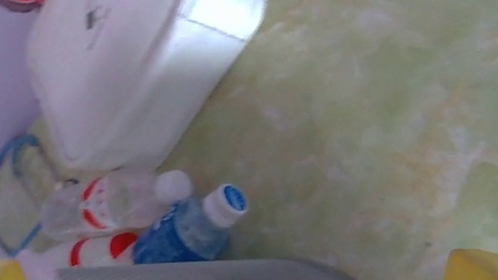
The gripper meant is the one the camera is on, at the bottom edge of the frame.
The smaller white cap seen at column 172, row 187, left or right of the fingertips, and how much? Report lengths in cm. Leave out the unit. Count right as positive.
-5.1

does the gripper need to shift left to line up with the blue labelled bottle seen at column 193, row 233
yes

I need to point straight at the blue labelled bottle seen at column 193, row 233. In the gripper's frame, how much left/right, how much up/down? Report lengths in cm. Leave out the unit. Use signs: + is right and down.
-2.9, 18.0

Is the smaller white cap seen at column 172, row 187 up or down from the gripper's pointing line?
down

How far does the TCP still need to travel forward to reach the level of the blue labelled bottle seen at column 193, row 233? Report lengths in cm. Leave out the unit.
21.8

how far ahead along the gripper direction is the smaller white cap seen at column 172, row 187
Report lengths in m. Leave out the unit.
0.271

